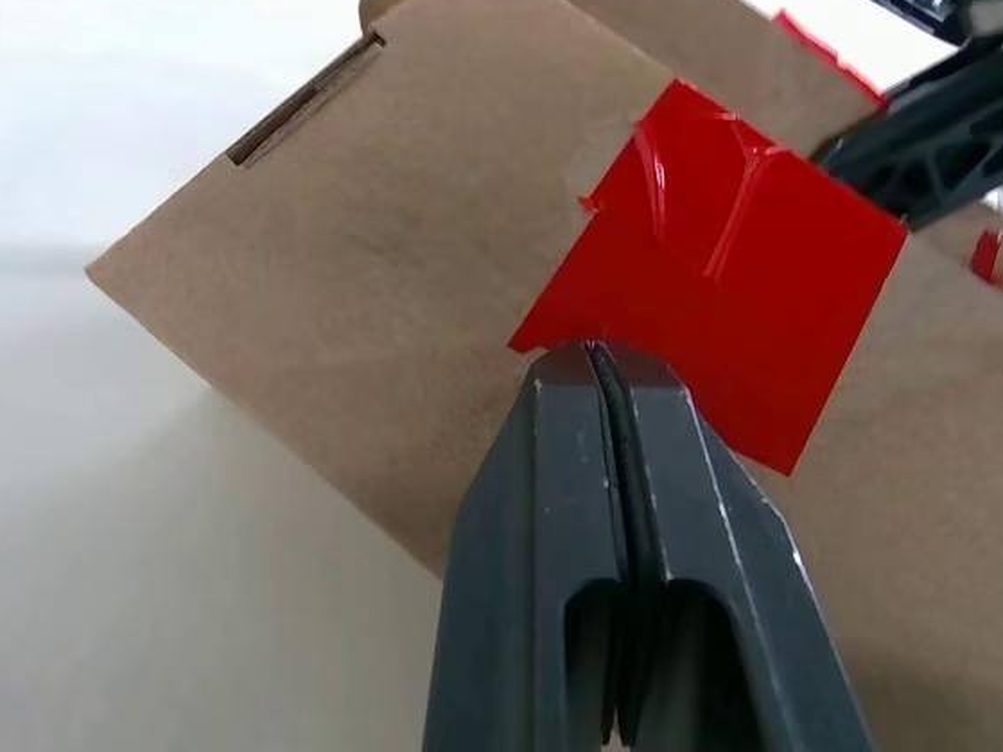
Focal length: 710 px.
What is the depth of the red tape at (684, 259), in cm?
11.2
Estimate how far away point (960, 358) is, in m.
0.11
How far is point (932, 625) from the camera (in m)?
0.10
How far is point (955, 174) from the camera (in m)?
0.15
